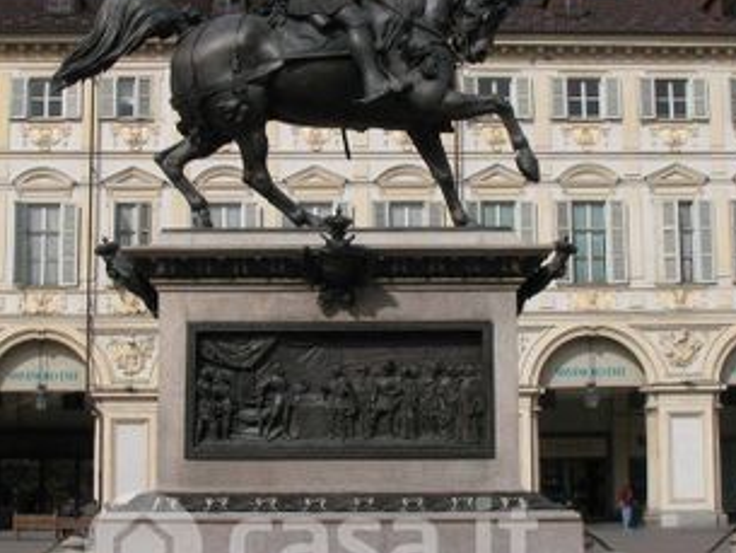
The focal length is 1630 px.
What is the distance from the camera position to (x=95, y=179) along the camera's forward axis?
143 feet

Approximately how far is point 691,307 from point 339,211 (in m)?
30.4

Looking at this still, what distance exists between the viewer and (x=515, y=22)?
45.6 metres

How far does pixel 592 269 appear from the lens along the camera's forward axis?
44.1m

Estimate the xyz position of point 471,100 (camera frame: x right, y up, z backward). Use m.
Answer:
(0.93, 1.57, -14.55)

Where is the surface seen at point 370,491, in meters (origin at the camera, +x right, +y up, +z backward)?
(0.02, -1.81, -13.76)

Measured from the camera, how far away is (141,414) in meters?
42.9

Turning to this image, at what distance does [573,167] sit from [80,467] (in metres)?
16.7

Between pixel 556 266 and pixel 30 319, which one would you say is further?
pixel 30 319

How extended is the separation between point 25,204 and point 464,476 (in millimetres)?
31785

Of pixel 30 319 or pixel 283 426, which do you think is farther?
pixel 30 319

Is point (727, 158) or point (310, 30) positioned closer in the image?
point (310, 30)

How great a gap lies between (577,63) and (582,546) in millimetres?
32799

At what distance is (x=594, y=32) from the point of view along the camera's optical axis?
4502cm

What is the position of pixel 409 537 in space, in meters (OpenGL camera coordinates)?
(0.33, -2.12, -13.29)

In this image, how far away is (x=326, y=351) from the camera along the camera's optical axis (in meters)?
14.1

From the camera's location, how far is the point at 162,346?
1418cm

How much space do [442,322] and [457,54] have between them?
267 cm

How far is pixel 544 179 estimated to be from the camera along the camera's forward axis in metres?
43.7

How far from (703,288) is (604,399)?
564 centimetres

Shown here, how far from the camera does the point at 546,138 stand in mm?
44799
